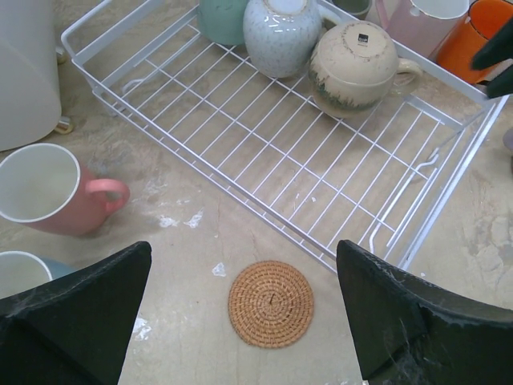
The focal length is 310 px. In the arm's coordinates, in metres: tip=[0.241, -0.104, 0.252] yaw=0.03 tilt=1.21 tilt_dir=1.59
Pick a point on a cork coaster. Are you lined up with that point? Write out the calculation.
Cork coaster: at (271, 296)
Where the gripper would land if lowered vertically: (244, 290)
Error right in the picture ~ 0.031 m
Error up in the picture ~ -0.006 m
Picture right, in the arm's axes = (cos(yaw), sin(yaw)) = (cos(0.03), sin(0.03)) = (1.000, 0.030)
Picture up, in the arm's axes = (-sin(yaw), cos(yaw)) = (-0.030, 1.000)
Move = error right * picture right + error up * picture up = 0.031 * (1.000, 0.030) + (-0.006) * (-0.030, 1.000) = (0.031, -0.005) m
Target = tip + move = (0.241, -0.104) + (0.031, -0.005) = (0.272, -0.109) m
Length of the move = sqrt(0.031**2 + (-0.005)**2) = 0.031 m
Lined up (within 0.02 m)? 0.031 >= 0.02, so no
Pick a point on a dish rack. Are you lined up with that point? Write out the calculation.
Dish rack: at (369, 180)
Where the gripper would land if lowered vertically: (244, 290)
Error right in the picture ~ 0.167 m
Error up in the picture ~ 0.146 m
Picture right, in the arm's axes = (cos(yaw), sin(yaw)) = (cos(0.03), sin(0.03)) = (1.000, 0.030)
Picture up, in the arm's axes = (-sin(yaw), cos(yaw)) = (-0.030, 1.000)
Move = error right * picture right + error up * picture up = 0.167 * (1.000, 0.030) + 0.146 * (-0.030, 1.000) = (0.163, 0.151) m
Target = tip + move = (0.241, -0.104) + (0.163, 0.151) = (0.404, 0.047) m
Length of the move = sqrt(0.163**2 + 0.151**2) = 0.222 m
Lined up (within 0.02 m)? 0.222 >= 0.02, so no
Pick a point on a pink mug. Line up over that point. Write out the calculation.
Pink mug: at (50, 194)
Where the gripper would land if lowered vertically: (244, 290)
Error right in the picture ~ -0.226 m
Error up in the picture ~ 0.101 m
Picture right, in the arm's axes = (cos(yaw), sin(yaw)) = (cos(0.03), sin(0.03)) = (1.000, 0.030)
Picture up, in the arm's axes = (-sin(yaw), cos(yaw)) = (-0.030, 1.000)
Move = error right * picture right + error up * picture up = -0.226 * (1.000, 0.030) + 0.101 * (-0.030, 1.000) = (-0.229, 0.094) m
Target = tip + move = (0.241, -0.104) + (-0.229, 0.094) = (0.012, -0.010) m
Length of the move = sqrt((-0.229)**2 + 0.094**2) = 0.248 m
Lined up before moving (within 0.02 m)? 0.248 >= 0.02, so no
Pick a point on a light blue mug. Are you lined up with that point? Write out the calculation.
Light blue mug: at (220, 16)
Where the gripper would land if lowered vertically: (244, 290)
Error right in the picture ~ -0.040 m
Error up in the picture ~ 0.335 m
Picture right, in the arm's axes = (cos(yaw), sin(yaw)) = (cos(0.03), sin(0.03)) = (1.000, 0.030)
Picture up, in the arm's axes = (-sin(yaw), cos(yaw)) = (-0.030, 1.000)
Move = error right * picture right + error up * picture up = -0.040 * (1.000, 0.030) + 0.335 * (-0.030, 1.000) = (-0.050, 0.334) m
Target = tip + move = (0.241, -0.104) + (-0.050, 0.334) = (0.191, 0.230) m
Length of the move = sqrt((-0.050)**2 + 0.334**2) = 0.338 m
Lined up (within 0.02 m)? 0.338 >= 0.02, so no
